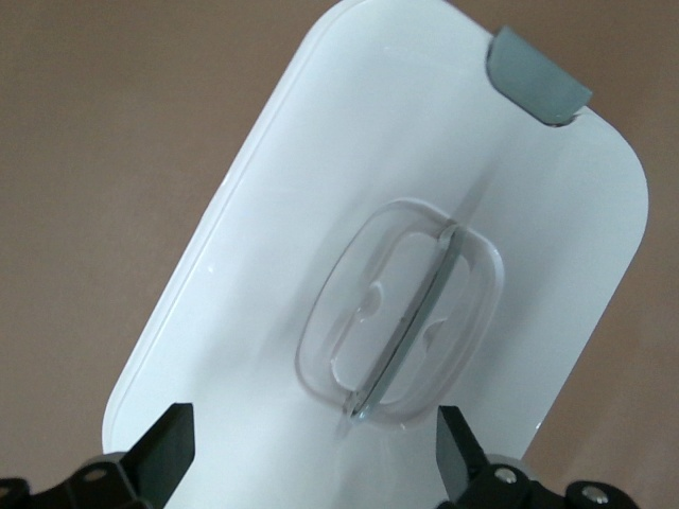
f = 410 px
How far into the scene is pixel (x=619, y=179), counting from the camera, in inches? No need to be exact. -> 11 in
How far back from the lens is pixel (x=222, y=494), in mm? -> 235 mm
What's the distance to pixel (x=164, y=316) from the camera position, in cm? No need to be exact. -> 22 cm
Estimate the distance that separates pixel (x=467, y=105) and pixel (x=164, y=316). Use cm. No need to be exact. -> 20 cm
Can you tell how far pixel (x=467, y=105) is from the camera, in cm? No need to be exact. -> 23 cm
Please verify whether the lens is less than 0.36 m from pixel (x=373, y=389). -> Yep
